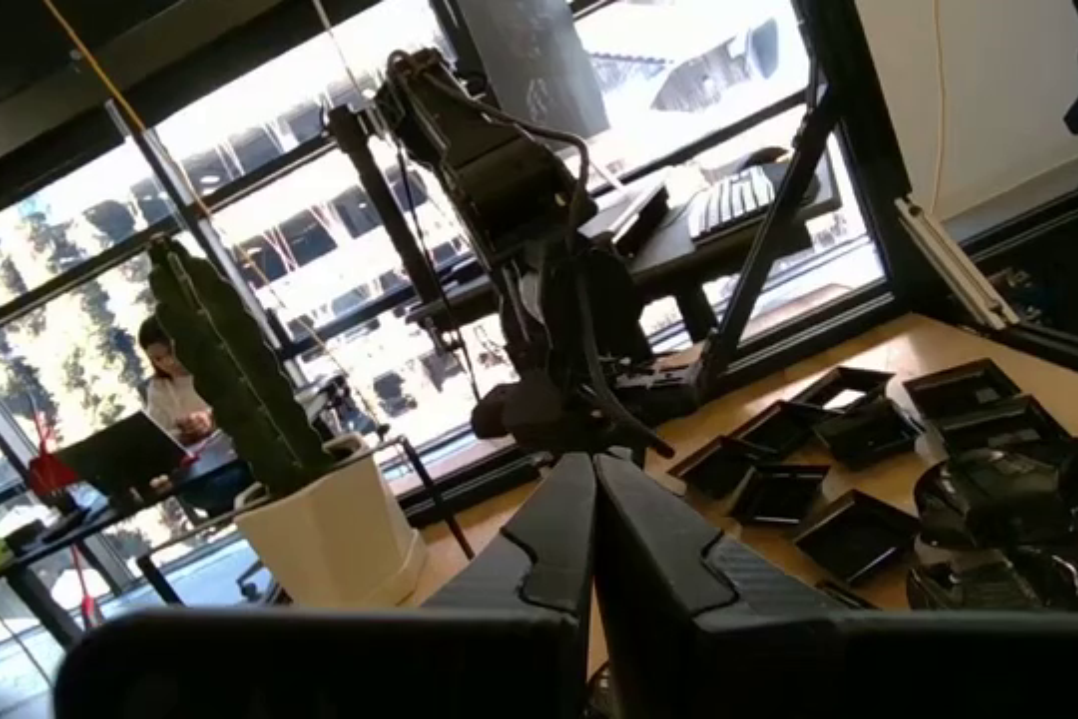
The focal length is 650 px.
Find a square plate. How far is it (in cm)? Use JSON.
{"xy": [859, 536], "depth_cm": 38.6}
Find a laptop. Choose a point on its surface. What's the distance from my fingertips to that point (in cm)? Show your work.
Where the fingertips would meet: at (594, 478), depth ≈ 11.0 cm
Laptop: at (126, 452), depth ≈ 207.1 cm
Ahead = object depth − fingertip depth = 207.1 − 11.0 = 196.1 cm
Right of the fingertips ≈ -133.1 cm
Down from the fingertips ≈ 26.1 cm
Straight-line distance = √(ahead² + right² + down²) = √(196.1² + (-133.1)² + 26.1²) = 238.4 cm
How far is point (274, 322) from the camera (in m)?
3.272
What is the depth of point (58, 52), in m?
2.610
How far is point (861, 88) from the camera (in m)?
0.576
